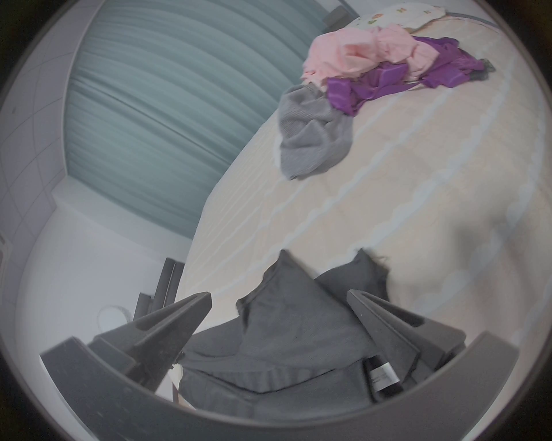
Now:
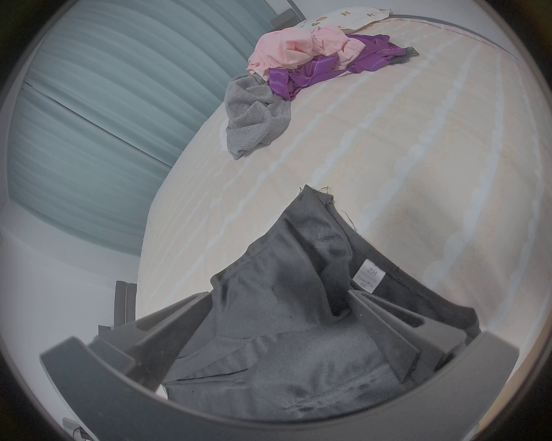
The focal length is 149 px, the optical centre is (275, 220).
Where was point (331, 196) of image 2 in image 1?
[387, 271]
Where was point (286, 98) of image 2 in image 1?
[348, 113]
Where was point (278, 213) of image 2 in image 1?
[325, 267]
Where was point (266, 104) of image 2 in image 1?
[325, 123]
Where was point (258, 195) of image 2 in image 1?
[306, 236]
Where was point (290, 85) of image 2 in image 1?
[352, 97]
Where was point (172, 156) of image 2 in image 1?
[231, 154]
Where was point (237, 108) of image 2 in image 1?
[291, 126]
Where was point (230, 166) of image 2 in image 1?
[282, 187]
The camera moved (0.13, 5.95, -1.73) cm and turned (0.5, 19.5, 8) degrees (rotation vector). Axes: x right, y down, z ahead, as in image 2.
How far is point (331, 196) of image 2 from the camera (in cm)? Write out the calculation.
In image 1: (387, 271)
Lens distortion: too large to triangulate
Depth by eye: about 15.1 cm
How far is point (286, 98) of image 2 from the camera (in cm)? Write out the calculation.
In image 1: (348, 113)
Lens distortion: too large to triangulate
Depth by eye: about 26.9 cm
